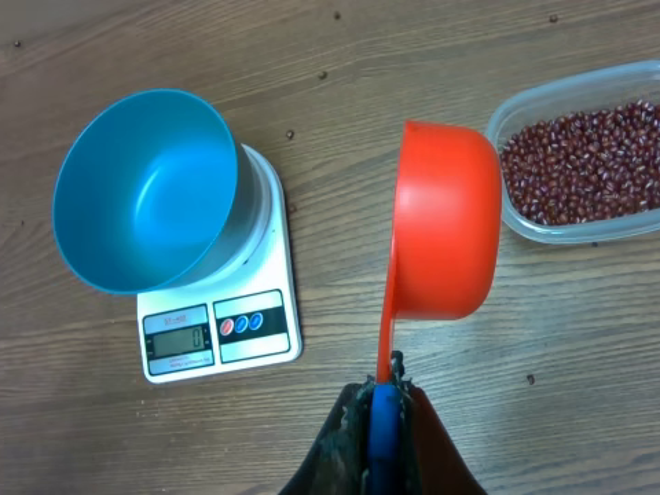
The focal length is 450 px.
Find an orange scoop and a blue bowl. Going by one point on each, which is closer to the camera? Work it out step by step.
Orange scoop: at (447, 197), depth ≈ 11.1 cm
Blue bowl: at (147, 178), depth ≈ 41.5 cm
Compare the depths: 11.1 < 41.5
Closer: orange scoop
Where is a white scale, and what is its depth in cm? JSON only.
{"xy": [217, 323], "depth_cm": 39.8}
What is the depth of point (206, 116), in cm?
36.8
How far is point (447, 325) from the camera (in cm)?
37.5
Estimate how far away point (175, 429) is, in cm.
40.4
